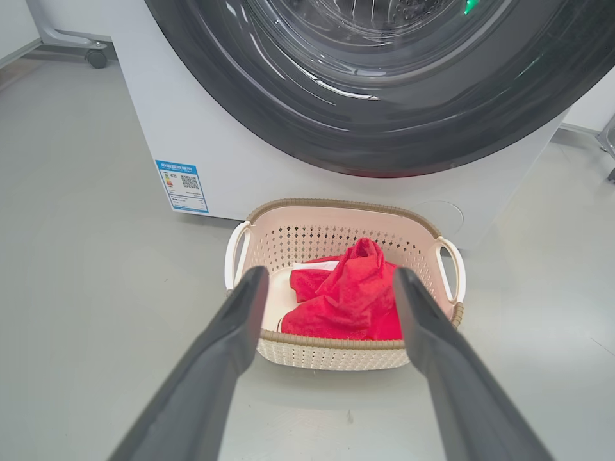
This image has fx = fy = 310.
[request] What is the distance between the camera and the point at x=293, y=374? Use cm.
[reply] About 41.9 cm.
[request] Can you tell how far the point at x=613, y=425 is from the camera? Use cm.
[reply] About 38.4 cm.
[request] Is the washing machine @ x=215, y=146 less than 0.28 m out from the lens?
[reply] No.
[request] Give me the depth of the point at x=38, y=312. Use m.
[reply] About 0.459 m.
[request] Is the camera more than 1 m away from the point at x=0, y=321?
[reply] No.
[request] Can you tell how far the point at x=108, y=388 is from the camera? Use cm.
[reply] About 39.5 cm.
